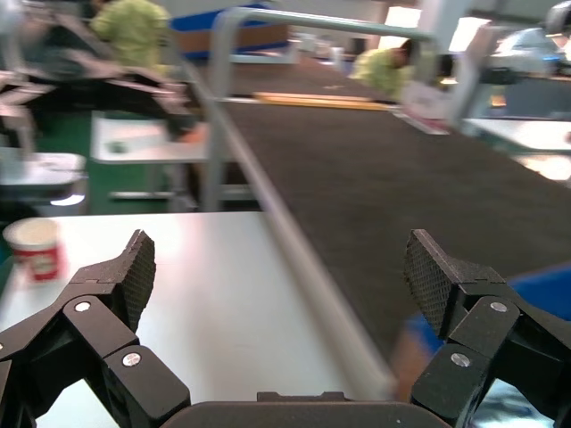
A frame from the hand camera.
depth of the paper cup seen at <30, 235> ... 72.5 centimeters.
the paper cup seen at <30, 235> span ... 12.4 centimeters.
